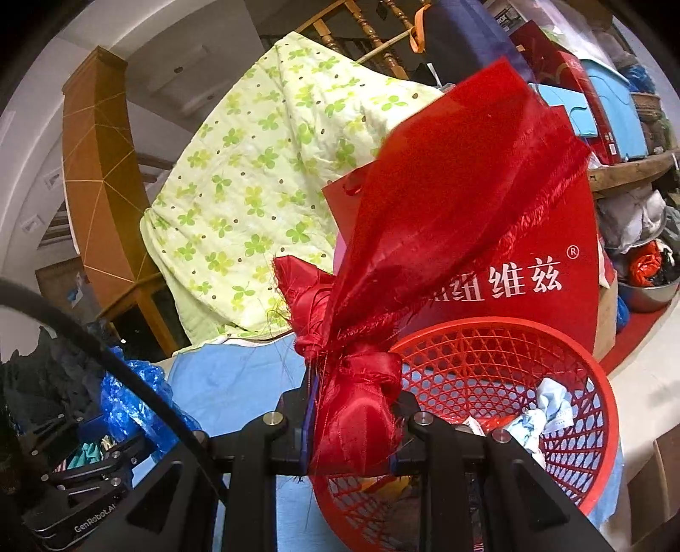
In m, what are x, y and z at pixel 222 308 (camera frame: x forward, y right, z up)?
(0.989, -0.497, -0.037)

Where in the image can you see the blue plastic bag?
(127, 399)

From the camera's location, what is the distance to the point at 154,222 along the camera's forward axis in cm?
102.3

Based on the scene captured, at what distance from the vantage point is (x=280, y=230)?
1060 millimetres

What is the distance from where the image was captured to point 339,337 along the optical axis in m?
0.086

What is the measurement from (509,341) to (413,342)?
4.03 inches

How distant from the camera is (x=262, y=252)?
107.2 centimetres

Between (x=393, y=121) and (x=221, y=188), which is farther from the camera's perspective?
(x=221, y=188)

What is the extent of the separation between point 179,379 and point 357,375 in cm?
89.4

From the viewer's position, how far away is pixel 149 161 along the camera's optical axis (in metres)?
2.566

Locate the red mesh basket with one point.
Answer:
(586, 382)

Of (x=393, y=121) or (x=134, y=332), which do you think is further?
(x=134, y=332)

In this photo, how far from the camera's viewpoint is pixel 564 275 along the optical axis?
181 millimetres

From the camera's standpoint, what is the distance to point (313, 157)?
0.783 metres

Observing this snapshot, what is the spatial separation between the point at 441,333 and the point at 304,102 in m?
0.961

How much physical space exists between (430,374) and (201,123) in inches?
159.26

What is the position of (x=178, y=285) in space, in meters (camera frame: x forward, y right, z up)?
(1.083, -0.803, 0.066)

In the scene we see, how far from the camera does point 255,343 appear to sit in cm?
87.8
